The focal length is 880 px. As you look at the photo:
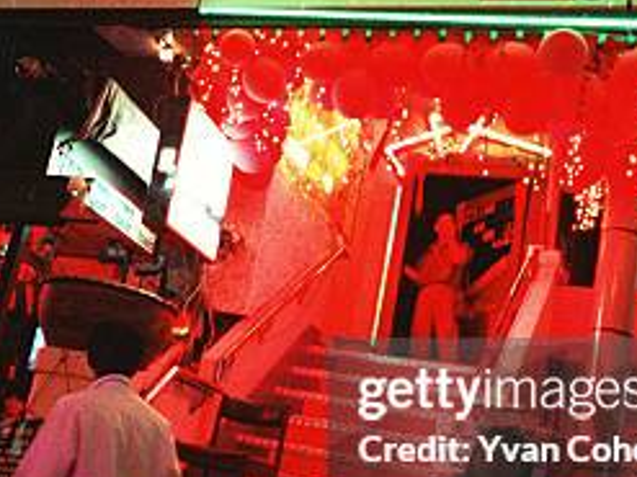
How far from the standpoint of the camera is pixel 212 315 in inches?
441

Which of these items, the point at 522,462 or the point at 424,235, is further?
the point at 424,235

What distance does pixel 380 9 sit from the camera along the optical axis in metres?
5.24

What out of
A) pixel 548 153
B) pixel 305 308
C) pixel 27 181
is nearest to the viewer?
pixel 27 181

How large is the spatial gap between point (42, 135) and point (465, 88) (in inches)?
136

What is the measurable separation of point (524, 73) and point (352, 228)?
21.3ft

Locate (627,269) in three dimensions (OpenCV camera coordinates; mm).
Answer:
(3015, 309, 9315)

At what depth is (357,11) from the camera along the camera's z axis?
5.28 meters

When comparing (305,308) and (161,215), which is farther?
(305,308)

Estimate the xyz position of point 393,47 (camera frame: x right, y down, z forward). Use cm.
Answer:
(62, -166, 783)

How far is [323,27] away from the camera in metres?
5.42

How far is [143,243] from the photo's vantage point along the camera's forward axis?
27.0 ft

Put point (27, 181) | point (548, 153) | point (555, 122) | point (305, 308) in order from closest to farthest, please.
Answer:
point (27, 181) → point (555, 122) → point (305, 308) → point (548, 153)

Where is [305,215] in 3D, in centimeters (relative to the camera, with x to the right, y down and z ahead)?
(-21, -32, 1229)

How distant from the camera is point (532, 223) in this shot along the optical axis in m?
14.2

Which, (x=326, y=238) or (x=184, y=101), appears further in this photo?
(x=326, y=238)

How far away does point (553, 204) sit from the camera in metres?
13.6

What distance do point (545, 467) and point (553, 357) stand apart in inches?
160

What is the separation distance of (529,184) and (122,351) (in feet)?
35.8

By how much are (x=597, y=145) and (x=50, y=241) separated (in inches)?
199

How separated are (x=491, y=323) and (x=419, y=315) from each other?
5.25 ft

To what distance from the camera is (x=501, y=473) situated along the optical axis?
5266 millimetres

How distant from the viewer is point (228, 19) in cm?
552
